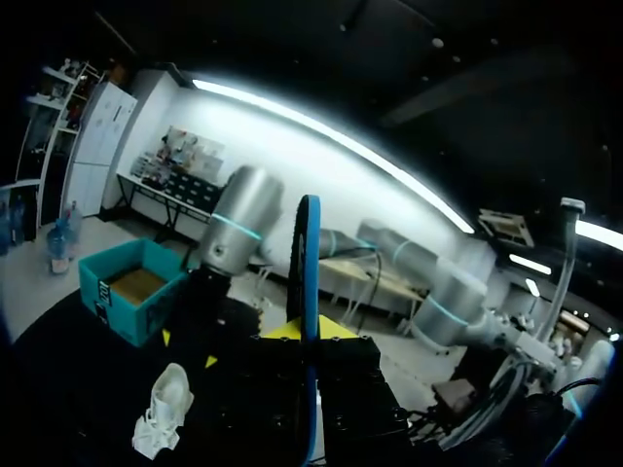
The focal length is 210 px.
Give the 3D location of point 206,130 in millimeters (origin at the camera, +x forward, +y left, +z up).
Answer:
(2666, 1700, 1739)

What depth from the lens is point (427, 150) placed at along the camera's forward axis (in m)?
3.02

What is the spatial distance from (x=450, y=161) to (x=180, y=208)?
4.69 meters

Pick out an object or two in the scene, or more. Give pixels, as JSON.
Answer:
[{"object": "insole", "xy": [309, 263]}, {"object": "shoe", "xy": [164, 413]}]

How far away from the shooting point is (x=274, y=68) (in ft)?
7.54

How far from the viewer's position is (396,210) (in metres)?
3.49

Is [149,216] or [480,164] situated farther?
[149,216]

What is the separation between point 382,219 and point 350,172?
38.51 inches

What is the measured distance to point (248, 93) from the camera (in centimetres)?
224.0

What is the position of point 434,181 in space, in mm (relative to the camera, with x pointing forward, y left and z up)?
(3229, -2264, 1063)

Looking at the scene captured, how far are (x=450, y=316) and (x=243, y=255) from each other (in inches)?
15.70

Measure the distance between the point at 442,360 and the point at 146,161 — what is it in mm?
6156

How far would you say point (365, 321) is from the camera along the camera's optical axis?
3.30m

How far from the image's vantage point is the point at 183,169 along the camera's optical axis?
2411 millimetres

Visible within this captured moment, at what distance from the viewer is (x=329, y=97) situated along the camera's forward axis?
263.3cm

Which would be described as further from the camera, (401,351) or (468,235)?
(468,235)

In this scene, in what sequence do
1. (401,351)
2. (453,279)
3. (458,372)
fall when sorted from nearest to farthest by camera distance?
1. (453,279)
2. (458,372)
3. (401,351)

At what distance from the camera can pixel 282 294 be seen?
303.4cm
